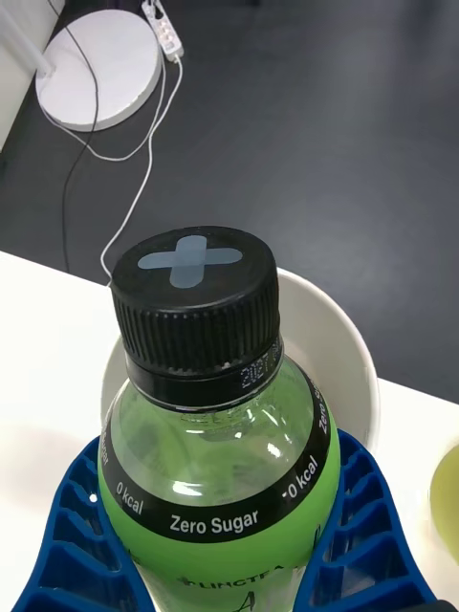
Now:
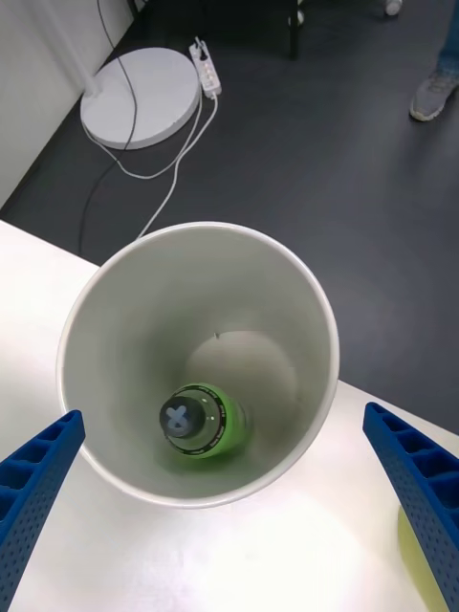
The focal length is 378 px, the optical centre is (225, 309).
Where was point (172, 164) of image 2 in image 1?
[145, 141]
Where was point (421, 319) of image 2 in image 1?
[420, 270]
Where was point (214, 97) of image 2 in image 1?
[177, 59]
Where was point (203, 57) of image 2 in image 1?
[158, 15]
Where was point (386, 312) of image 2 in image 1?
[385, 267]
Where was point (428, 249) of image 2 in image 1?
[420, 196]
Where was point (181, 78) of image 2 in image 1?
[138, 43]
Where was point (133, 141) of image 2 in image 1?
[99, 120]
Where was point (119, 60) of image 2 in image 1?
[67, 30]
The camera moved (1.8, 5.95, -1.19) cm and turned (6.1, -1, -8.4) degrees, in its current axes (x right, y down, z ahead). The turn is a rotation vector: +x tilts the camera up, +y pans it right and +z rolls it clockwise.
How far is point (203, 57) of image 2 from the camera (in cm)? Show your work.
Same point in image 1: (158, 15)
Lens distortion: too large to triangulate
Depth ≈ 171.3 cm
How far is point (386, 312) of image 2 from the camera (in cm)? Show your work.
Same point in image 1: (385, 267)
Lens distortion: small
Corrected for the turn = (385, 267) rotated by (-6.1, 1, 8.4) degrees = (394, 331)
Parallax in y = 331 - 312 = 19 px
Pixels from centre = 331 - 309 = 22 px
Depth = (focal length * move down - pixels from centre * move ahead) / parallax = (378 * 5.95 - 22 * (-1.19)) / 19 = (2249.1 - (-26.18)) / 19 = 2275.28 / 19 = 119.8 cm
